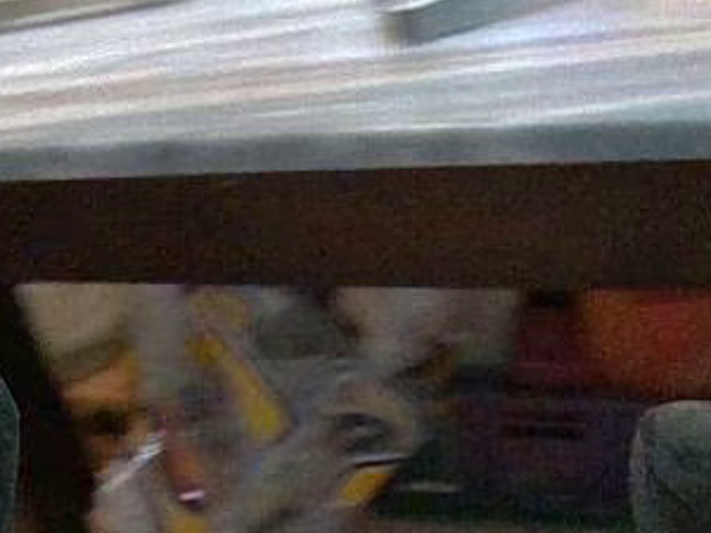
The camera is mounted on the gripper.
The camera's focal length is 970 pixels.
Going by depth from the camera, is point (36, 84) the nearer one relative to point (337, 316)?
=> Yep
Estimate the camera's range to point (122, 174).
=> Roughly 388 mm
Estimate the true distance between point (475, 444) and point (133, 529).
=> Roughly 366 mm
